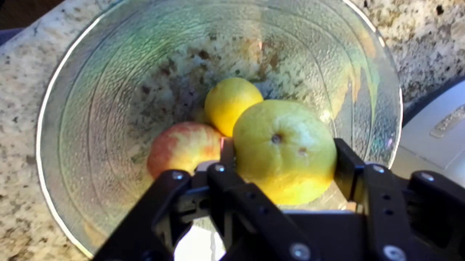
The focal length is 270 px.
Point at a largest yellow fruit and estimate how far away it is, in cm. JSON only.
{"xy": [284, 146], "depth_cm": 13.8}
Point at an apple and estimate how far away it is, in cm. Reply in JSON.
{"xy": [186, 145], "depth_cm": 23.0}
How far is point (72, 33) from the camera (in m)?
0.243
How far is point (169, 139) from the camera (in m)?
0.234
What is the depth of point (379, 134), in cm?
26.0
